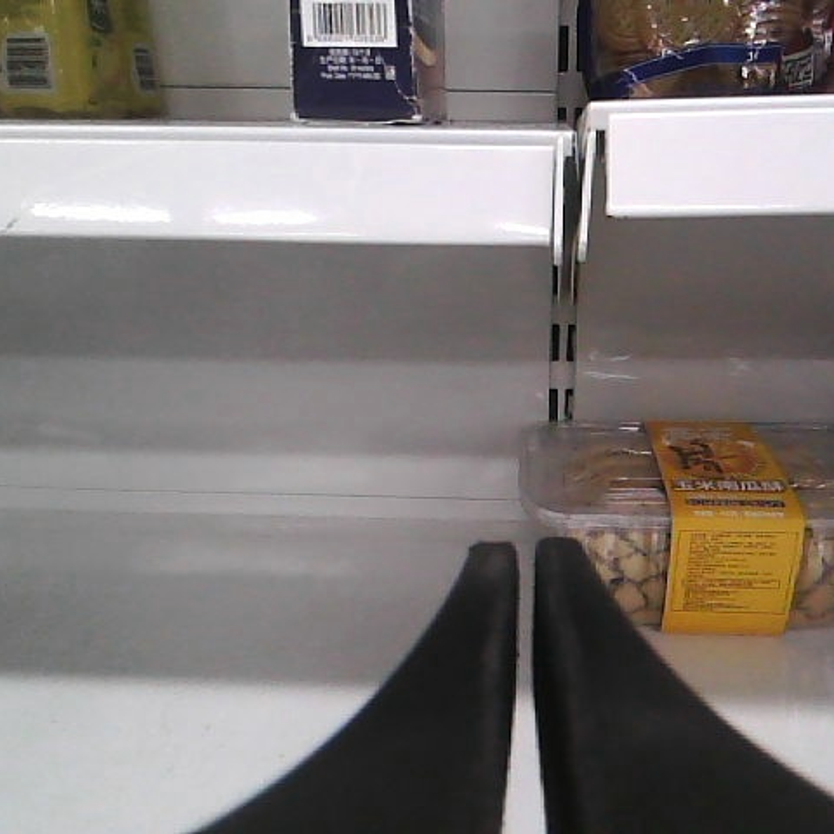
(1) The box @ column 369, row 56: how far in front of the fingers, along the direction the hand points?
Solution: 211 millimeters
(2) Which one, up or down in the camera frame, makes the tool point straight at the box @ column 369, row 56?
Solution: up
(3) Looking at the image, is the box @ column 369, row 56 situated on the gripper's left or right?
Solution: left
